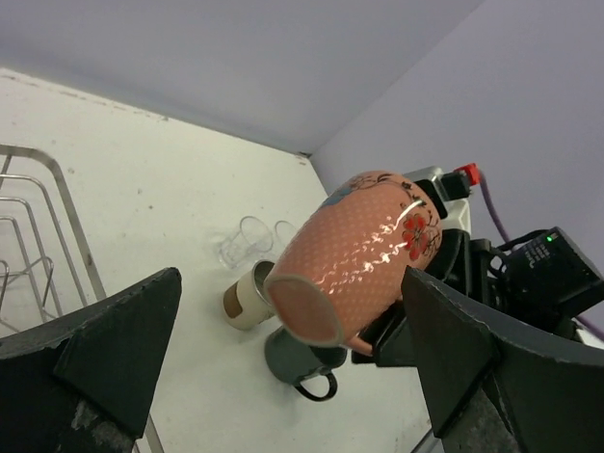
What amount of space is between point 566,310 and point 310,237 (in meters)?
0.249

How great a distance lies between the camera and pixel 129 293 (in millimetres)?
111

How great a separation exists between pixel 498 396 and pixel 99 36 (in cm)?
66.3

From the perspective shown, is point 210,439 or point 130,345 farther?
point 210,439

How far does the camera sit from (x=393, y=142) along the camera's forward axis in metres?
0.961

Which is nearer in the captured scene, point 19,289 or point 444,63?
point 19,289

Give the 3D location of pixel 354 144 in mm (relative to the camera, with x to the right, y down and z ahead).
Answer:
(145, -225, 1028)

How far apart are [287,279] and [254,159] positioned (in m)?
0.671

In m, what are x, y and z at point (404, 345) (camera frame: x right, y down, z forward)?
(0.064, 0.075, 0.233)

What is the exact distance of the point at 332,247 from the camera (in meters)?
0.198

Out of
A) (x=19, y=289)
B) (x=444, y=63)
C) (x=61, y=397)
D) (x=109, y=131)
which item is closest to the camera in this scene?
(x=61, y=397)

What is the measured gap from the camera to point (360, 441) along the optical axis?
58.3cm

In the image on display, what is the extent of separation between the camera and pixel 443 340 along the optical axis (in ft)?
0.347

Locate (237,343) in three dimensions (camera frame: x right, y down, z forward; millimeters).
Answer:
(-90, 162, 520)

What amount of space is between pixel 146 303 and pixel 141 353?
15 millimetres

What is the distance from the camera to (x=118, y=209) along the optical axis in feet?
1.651

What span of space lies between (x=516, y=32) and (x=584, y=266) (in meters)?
0.725

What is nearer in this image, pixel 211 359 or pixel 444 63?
pixel 211 359

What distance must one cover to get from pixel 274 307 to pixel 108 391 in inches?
4.79

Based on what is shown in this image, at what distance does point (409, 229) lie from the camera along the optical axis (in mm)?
215

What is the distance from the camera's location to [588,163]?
71.4 cm

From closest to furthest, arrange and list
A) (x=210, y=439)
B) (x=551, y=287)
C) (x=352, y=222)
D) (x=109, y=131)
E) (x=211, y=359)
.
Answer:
1. (x=352, y=222)
2. (x=551, y=287)
3. (x=210, y=439)
4. (x=211, y=359)
5. (x=109, y=131)

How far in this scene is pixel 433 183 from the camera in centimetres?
30.3
